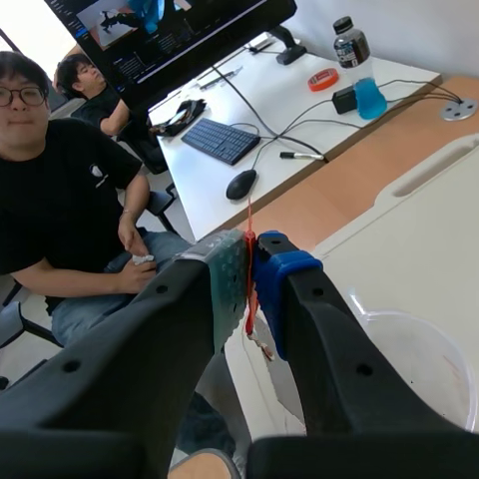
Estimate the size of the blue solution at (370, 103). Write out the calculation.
Actual size ≈ 9.2 cm
Edge pixels: (359, 80), (377, 117)
Apparent size = √((377 - 359)² + (117 - 80)²) = 41 px
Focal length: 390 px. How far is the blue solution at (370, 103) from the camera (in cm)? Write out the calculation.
Depth = focal length × actual size / apparent size = 390 × 9.2 / 41 = 87.5 cm
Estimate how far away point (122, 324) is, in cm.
7.4
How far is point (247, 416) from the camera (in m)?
0.309
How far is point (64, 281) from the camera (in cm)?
111.2
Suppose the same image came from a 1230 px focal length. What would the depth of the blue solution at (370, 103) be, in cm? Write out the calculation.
Depth = focal length × actual size / apparent size = 1230 × 9.2 / 41 = 276.0 cm
